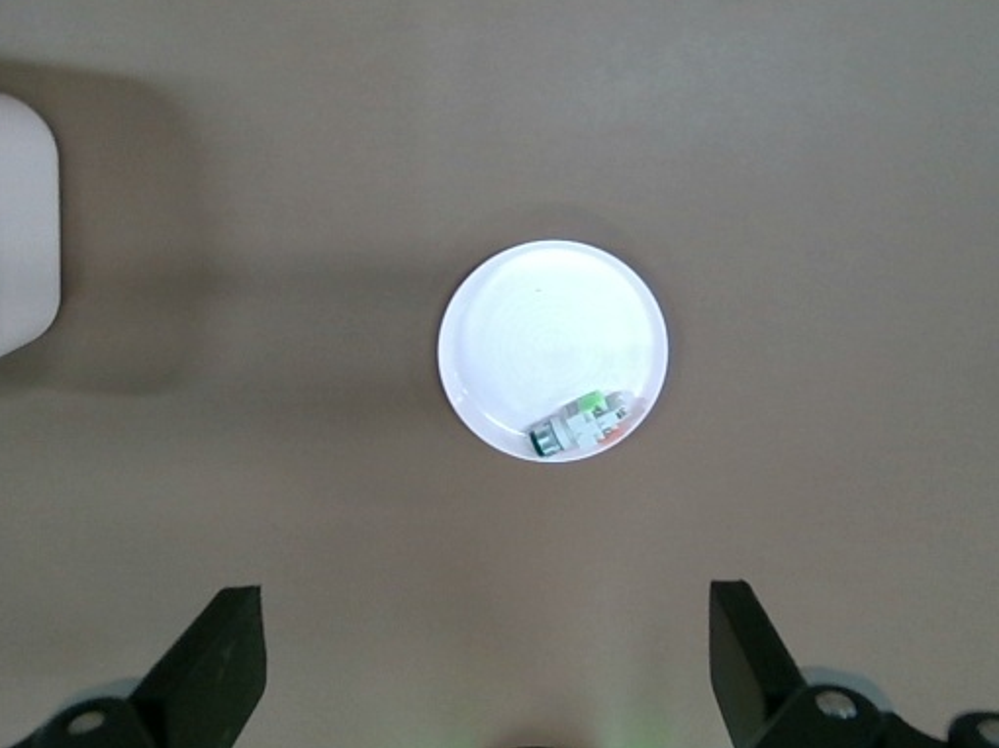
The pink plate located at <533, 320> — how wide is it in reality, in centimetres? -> 18.8 cm.
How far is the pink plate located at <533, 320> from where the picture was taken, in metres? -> 0.621 m.
